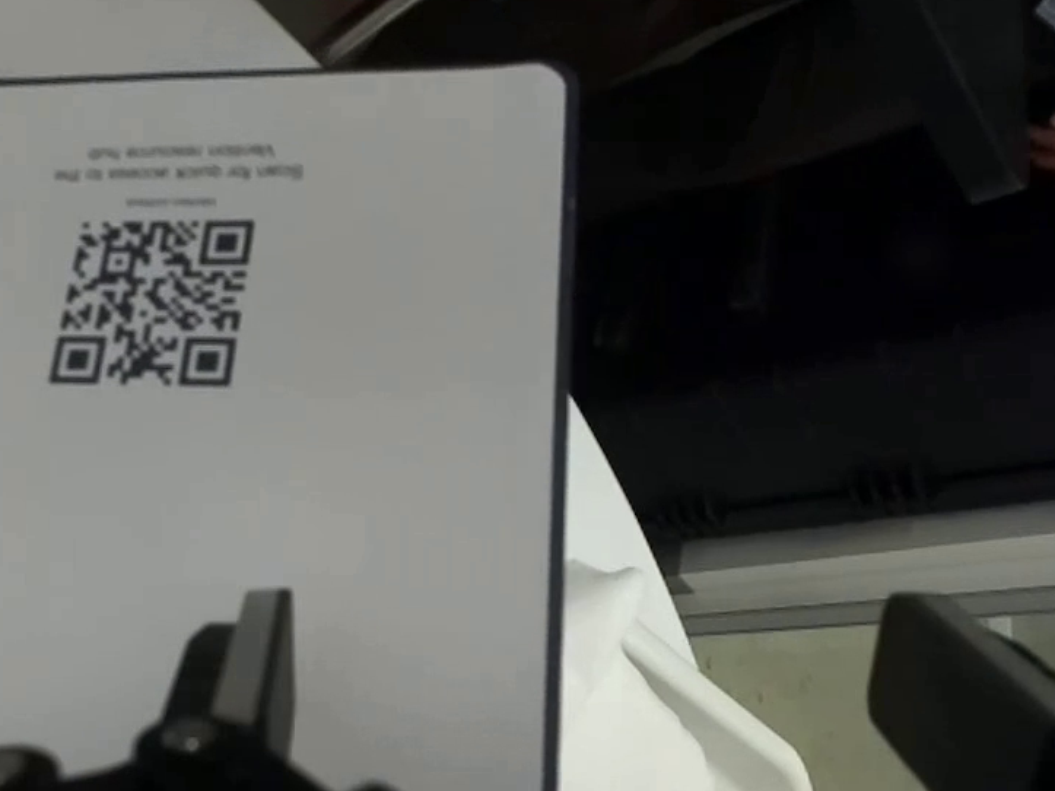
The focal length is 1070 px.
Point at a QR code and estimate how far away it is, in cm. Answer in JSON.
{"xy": [159, 272], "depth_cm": 20.5}
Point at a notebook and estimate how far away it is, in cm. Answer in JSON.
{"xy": [172, 381], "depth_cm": 19.8}
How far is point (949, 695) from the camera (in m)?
0.142
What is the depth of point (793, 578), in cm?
168.9
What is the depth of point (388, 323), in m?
0.194
